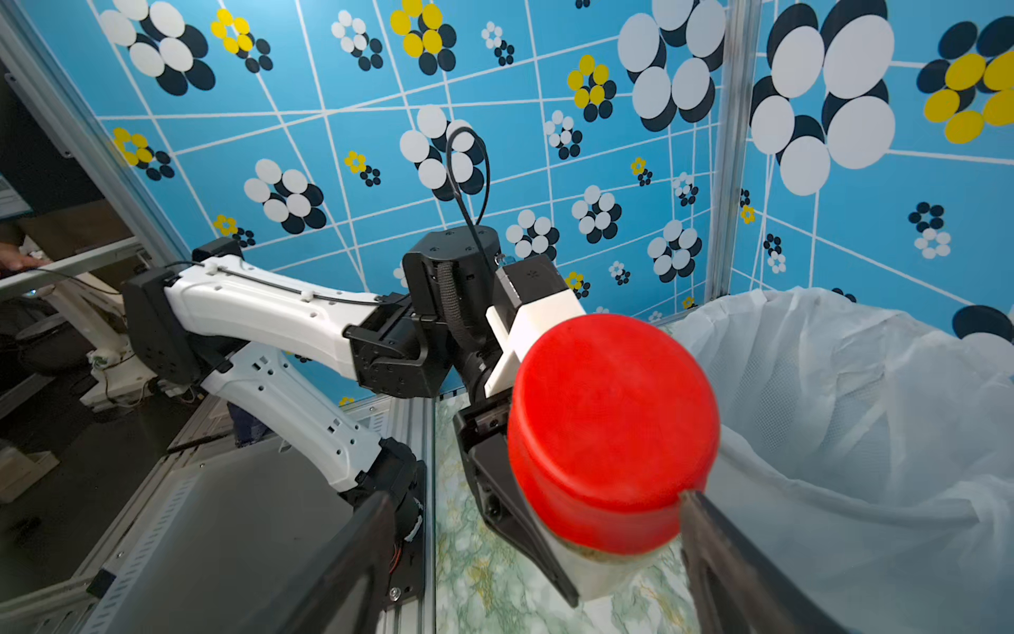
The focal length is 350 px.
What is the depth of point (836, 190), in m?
0.55
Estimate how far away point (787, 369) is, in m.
0.40
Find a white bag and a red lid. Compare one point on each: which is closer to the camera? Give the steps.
White bag: pixel (839, 434), depth ≈ 38.4 cm
Red lid: pixel (614, 410), depth ≈ 10.2 cm
Comparison: 10.2 < 38.4
Closer to the camera: red lid
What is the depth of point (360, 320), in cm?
30.3
